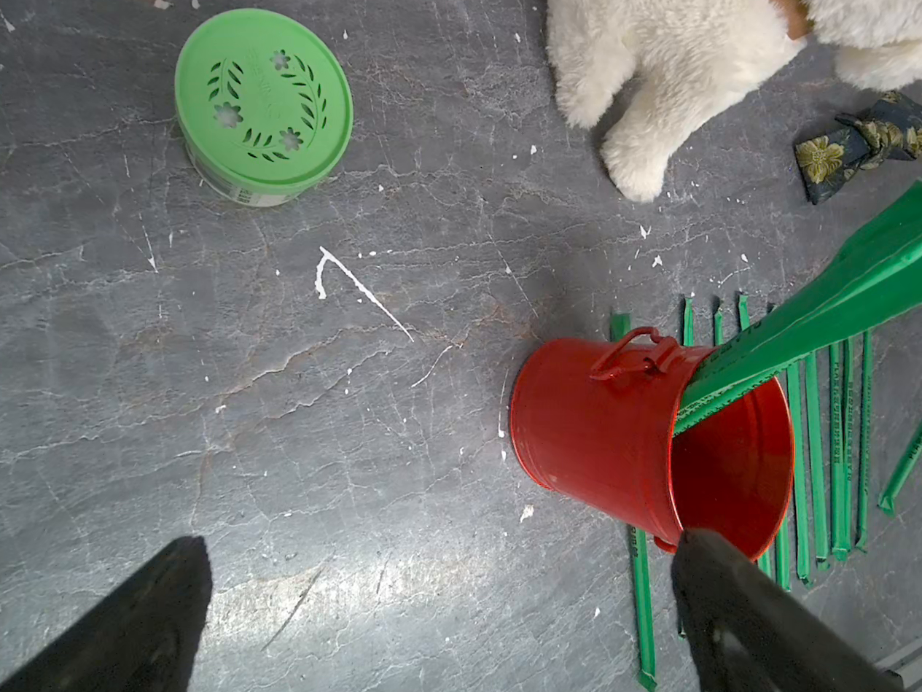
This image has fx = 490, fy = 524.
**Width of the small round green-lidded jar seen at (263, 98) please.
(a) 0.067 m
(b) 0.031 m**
(a)

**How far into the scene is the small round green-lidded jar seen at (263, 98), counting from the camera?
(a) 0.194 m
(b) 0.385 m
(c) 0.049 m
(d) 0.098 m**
(a)

